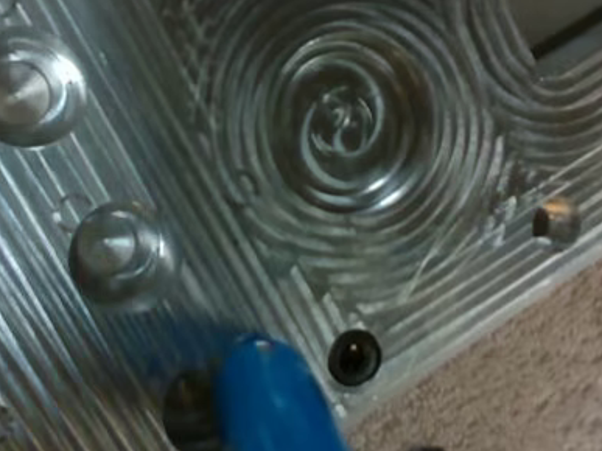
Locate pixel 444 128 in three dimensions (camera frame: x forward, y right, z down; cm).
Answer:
(17.2, 2.6, -1.7)

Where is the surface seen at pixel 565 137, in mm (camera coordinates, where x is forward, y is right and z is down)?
(181, 49, -16)

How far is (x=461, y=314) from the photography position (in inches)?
6.97

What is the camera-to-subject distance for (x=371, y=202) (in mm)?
168

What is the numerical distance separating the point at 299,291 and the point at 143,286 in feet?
0.09

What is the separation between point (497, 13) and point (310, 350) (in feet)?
0.23

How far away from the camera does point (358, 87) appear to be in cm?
16.5

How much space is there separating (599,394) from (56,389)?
163 millimetres

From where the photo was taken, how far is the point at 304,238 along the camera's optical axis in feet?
0.54

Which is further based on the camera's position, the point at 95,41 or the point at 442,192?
the point at 442,192

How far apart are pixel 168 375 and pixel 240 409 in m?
0.03

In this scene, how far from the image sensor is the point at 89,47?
148 millimetres

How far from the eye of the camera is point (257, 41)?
0.16 metres

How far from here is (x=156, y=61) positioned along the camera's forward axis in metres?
0.15

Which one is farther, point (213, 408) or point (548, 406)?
point (548, 406)

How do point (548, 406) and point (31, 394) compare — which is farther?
point (548, 406)

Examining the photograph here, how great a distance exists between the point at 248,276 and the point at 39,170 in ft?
0.13

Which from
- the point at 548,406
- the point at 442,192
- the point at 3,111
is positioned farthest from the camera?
the point at 548,406

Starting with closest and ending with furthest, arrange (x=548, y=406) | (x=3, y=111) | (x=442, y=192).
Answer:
(x=3, y=111)
(x=442, y=192)
(x=548, y=406)

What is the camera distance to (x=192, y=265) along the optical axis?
0.16 m

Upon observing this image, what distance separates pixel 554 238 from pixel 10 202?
0.329 feet

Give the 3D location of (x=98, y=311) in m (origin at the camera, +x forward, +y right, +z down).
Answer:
(0.152, -0.033, 0.014)

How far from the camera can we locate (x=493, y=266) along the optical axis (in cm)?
17.8
